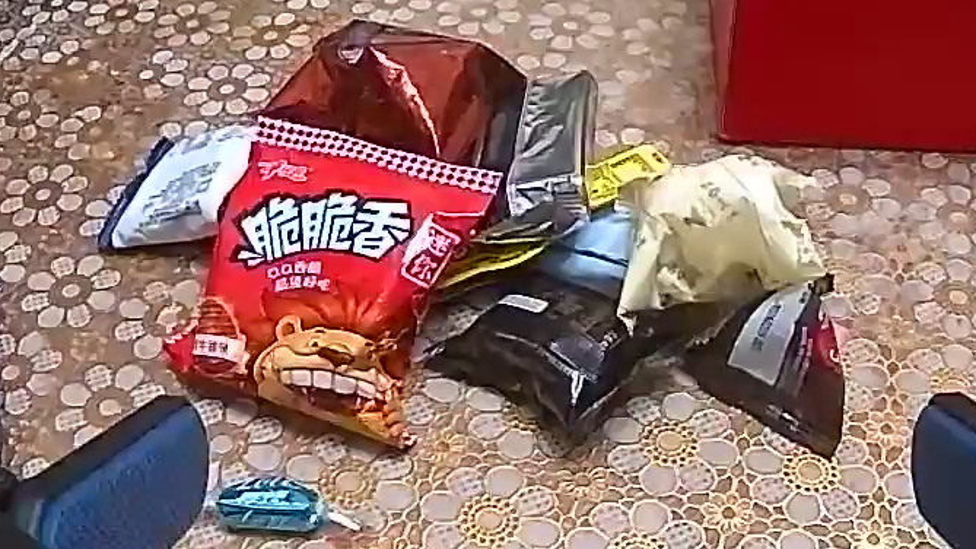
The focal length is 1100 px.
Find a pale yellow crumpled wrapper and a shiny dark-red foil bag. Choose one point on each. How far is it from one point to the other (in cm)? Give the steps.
Pale yellow crumpled wrapper: at (715, 231), depth ≈ 35.5 cm
Shiny dark-red foil bag: at (401, 85), depth ≈ 44.2 cm
Offset in the image plane ≈ 12.7 cm
Depth offset = 44.2 − 35.5 = 8.7 cm
Total distance = √(offset in the image plane² + depth offset²) = √(12.7² + 8.7²) = 15.4 cm
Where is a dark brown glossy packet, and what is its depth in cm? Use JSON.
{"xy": [562, 348], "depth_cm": 35.6}
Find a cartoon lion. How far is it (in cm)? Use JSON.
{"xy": [327, 356], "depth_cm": 35.2}
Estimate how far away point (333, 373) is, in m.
0.349
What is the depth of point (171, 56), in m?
0.536
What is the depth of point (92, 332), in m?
0.398
